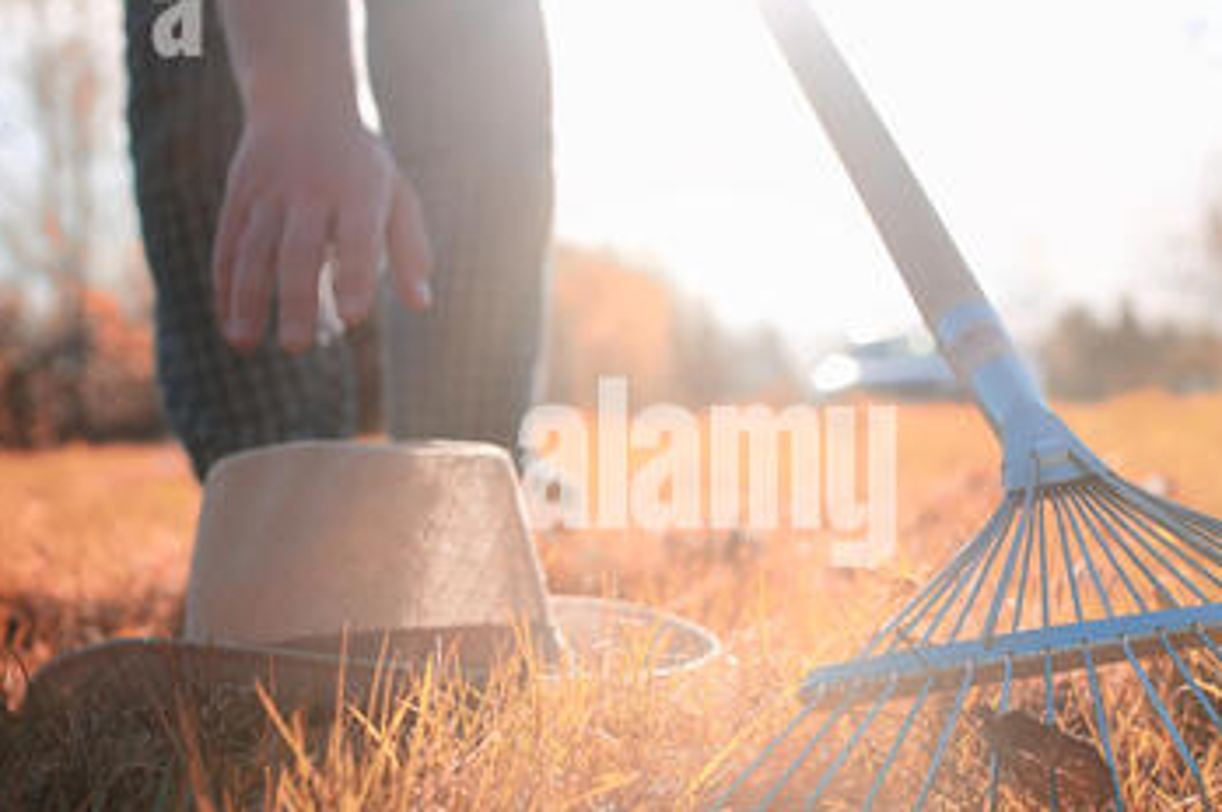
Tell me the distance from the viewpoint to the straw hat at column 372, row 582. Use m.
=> 0.673 m
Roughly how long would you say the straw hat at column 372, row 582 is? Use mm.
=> 310 mm
